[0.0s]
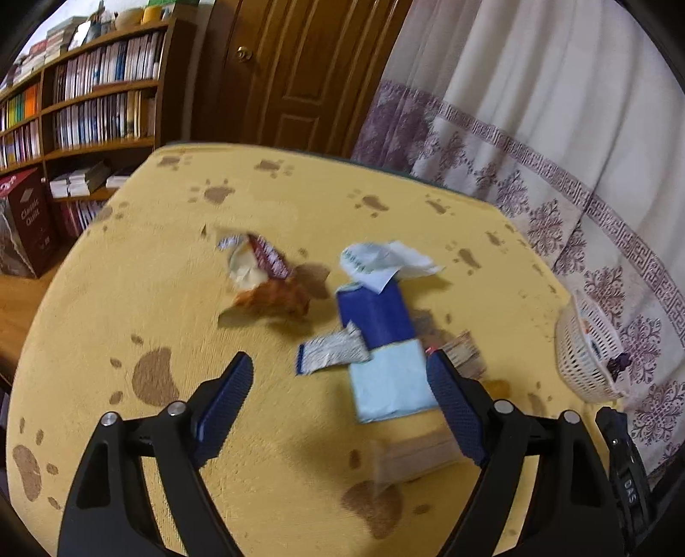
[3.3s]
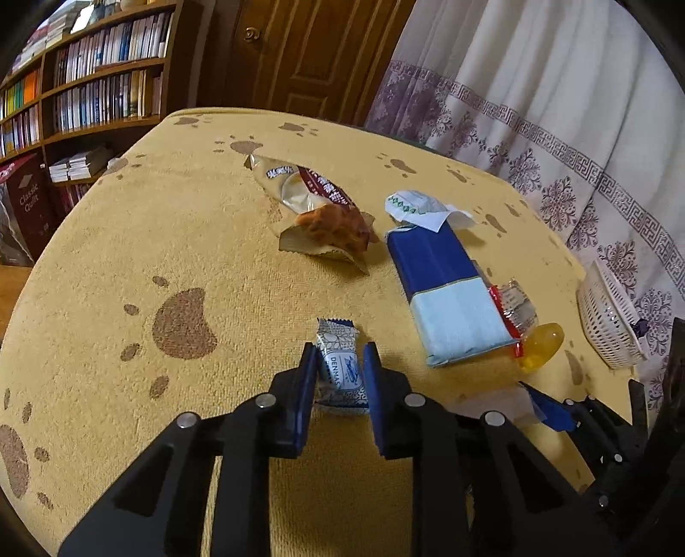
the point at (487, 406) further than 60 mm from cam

yes

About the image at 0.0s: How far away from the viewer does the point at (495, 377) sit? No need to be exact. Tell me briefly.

The depth is 225 mm.

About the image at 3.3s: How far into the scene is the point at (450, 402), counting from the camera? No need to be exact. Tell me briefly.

It's about 140 mm away.

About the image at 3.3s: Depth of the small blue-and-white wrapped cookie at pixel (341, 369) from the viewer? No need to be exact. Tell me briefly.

Its depth is about 117 mm.

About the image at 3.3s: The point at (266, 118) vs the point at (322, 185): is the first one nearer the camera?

no

